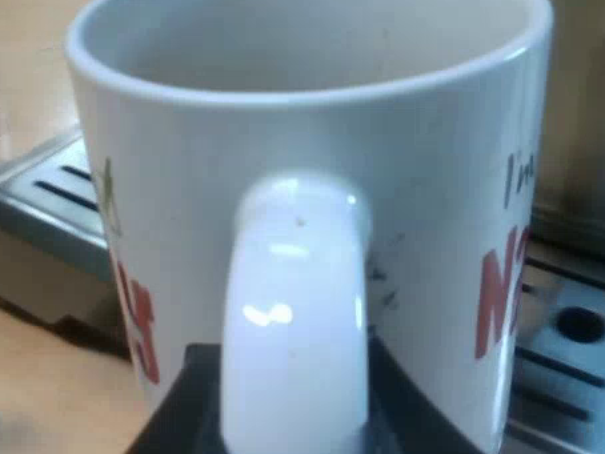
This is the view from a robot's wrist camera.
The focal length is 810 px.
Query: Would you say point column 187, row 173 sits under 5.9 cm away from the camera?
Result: no
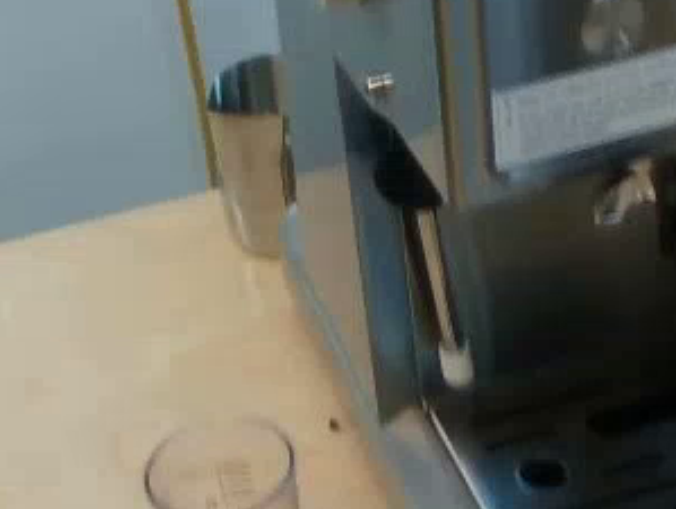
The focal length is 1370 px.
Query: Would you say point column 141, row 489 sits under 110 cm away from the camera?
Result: yes
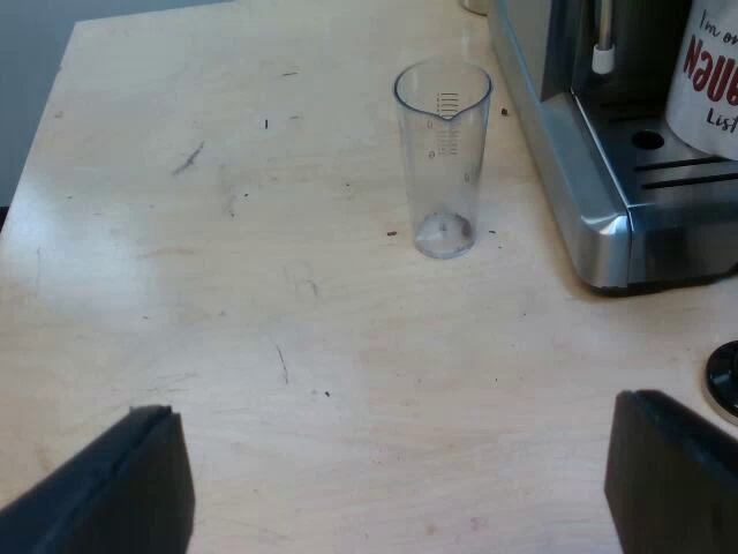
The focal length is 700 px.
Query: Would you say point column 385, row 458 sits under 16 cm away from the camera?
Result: no
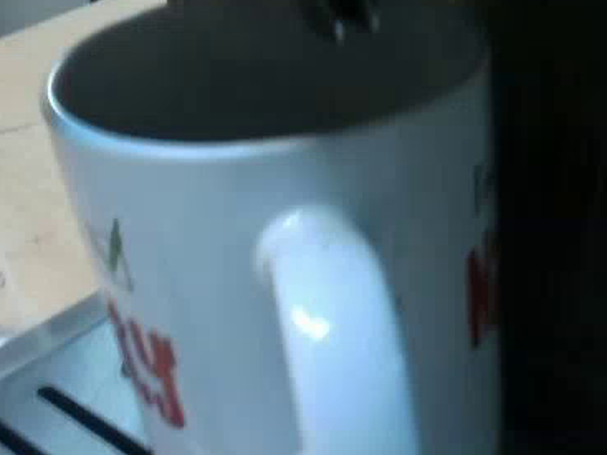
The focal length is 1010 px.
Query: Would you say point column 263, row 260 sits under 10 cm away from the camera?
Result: no
